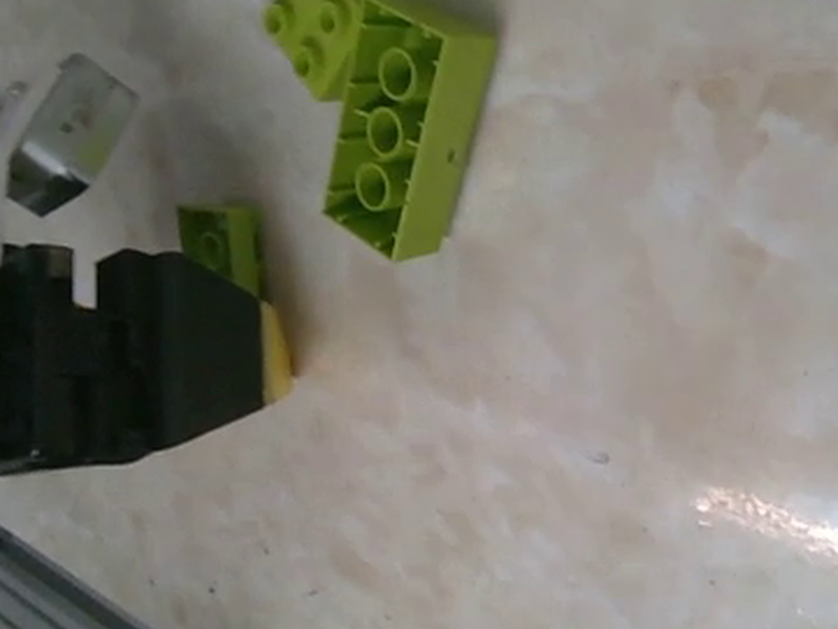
<question>Is the measured width of the long lime green brick seen at (423, 66) above 2 cm?
1: Yes
2: No</question>
<answer>1</answer>
<question>How do I get the lime-green plastic brick seen at (314, 19) to the location of the long lime green brick seen at (423, 66)? Answer in camera directions: left/right, up/down, forward/back.
1: 3.2 cm to the right, then 1.9 cm down, then 1.7 cm back
2: 3.2 cm to the left, then 1.9 cm down, then 1.7 cm back</question>
<answer>1</answer>
